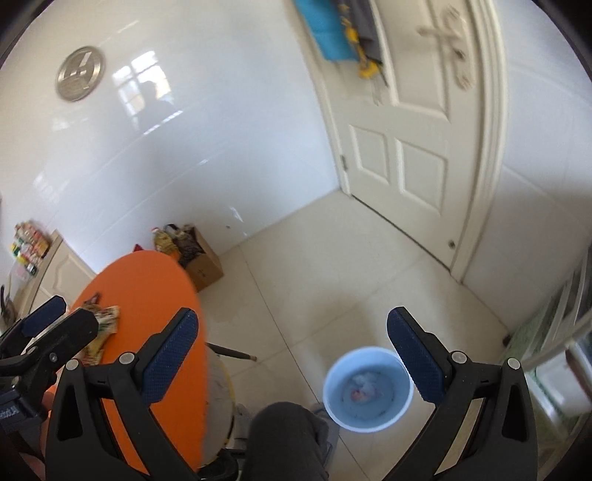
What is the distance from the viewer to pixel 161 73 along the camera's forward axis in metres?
0.714

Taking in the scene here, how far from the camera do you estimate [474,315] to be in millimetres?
712

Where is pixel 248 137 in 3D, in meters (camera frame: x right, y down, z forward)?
(-0.220, -0.566, 1.104)

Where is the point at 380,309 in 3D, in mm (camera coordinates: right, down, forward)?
(393, 283, 913)

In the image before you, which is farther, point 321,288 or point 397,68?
point 321,288

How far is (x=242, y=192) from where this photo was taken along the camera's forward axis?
1275mm

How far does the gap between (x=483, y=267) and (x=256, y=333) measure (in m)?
1.045

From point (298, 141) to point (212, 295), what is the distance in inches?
40.23

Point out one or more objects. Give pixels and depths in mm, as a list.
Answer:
- pale blue plastic bucket [368,392]: 620 mm

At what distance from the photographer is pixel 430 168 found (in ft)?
2.373

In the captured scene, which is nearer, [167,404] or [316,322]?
[167,404]

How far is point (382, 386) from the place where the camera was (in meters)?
0.619

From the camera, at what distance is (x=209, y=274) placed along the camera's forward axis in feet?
4.111

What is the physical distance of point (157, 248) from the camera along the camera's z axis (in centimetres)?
111.8

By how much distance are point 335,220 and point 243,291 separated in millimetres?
672

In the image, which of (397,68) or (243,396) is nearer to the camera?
(397,68)

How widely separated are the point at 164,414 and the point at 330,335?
2.674 ft

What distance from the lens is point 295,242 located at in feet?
4.360
